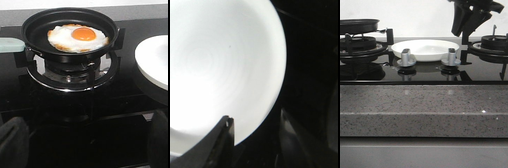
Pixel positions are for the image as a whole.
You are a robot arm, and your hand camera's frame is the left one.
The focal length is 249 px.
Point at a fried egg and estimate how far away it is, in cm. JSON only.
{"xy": [78, 37], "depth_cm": 43.6}
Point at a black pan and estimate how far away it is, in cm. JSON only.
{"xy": [37, 32], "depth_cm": 45.9}
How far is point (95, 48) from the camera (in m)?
0.415
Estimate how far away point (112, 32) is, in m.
0.443
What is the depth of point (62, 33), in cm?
44.2
